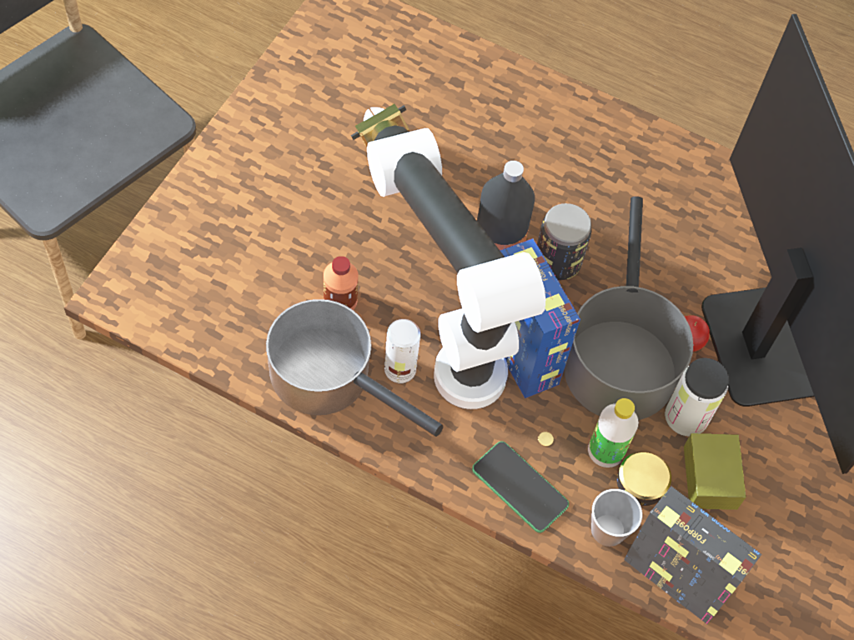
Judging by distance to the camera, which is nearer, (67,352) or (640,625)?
(640,625)

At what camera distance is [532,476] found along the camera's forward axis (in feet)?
7.38

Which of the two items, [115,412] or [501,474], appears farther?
[115,412]

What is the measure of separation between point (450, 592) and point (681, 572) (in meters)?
0.99

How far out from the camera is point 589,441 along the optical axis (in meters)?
2.30

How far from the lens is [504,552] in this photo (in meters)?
3.05

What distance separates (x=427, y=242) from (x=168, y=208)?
0.47m

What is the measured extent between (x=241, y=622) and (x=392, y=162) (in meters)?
1.17

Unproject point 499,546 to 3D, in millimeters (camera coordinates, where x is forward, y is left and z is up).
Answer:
(3059, -162, -502)

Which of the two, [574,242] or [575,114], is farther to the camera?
[575,114]

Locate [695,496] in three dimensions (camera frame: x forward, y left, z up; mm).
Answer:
(2210, -431, -282)

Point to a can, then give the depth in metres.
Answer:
(644, 477), 2.233 metres

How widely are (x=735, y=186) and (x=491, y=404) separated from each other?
66.0 centimetres

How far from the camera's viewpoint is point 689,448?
2.26m

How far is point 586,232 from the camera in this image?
2.35 metres

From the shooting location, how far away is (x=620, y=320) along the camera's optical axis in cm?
240.5

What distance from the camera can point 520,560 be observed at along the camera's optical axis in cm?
304.6

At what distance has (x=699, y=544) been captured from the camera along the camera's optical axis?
6.562ft

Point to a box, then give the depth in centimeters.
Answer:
(715, 471), 222.4 centimeters
